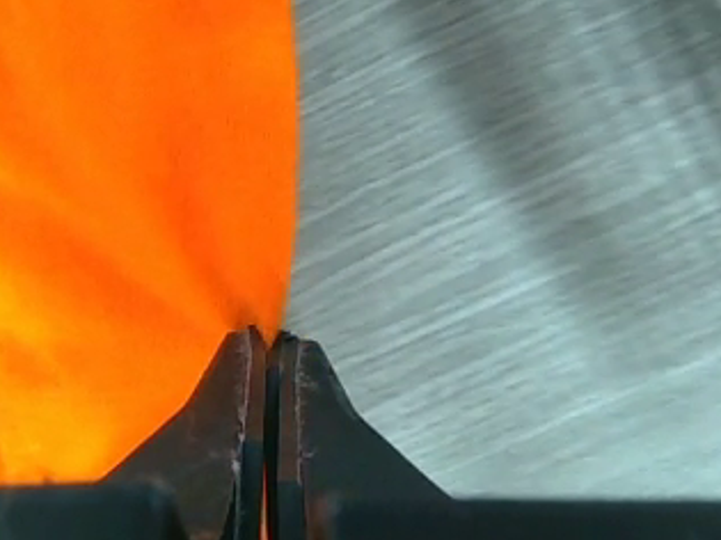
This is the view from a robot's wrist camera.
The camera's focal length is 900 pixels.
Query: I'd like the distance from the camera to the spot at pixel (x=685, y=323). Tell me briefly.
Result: Around 196mm.
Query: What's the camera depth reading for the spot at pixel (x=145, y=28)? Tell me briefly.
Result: 163mm, roughly.
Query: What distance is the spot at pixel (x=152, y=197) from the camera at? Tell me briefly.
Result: Approximately 170mm.
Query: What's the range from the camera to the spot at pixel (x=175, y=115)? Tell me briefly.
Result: The depth is 167mm.
